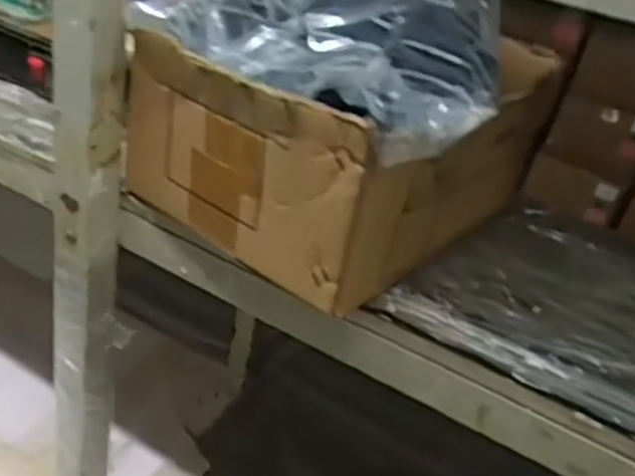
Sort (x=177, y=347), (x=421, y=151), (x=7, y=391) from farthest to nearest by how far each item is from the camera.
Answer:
(x=177, y=347), (x=7, y=391), (x=421, y=151)

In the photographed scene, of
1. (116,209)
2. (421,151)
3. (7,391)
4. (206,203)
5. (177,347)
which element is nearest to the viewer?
(421,151)

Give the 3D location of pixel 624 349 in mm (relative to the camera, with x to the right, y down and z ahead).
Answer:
(237, 86, 564)

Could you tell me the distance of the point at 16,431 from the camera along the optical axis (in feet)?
3.002

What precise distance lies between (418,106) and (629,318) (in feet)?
0.941

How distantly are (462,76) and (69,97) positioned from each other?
30.2 centimetres

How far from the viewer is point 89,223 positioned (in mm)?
619

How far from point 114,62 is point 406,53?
0.783ft

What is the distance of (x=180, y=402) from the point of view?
3.324 ft

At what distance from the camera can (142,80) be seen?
22.35 inches

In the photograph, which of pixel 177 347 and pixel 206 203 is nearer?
pixel 206 203

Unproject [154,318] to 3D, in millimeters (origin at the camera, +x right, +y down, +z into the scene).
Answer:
(-249, 124, 1089)

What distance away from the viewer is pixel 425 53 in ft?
1.508

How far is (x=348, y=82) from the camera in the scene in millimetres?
476

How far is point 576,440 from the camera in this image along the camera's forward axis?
1.631 feet

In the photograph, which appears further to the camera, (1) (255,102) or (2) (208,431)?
(2) (208,431)

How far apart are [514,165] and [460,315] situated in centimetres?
19.1

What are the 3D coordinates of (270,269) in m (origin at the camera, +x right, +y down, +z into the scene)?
(-0.035, 0.024, 0.540)

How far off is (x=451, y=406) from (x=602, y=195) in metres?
2.271

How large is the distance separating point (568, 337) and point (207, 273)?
0.299 metres

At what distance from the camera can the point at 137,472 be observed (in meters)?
0.901

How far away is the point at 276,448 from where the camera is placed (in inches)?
39.99

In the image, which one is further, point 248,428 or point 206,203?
point 248,428
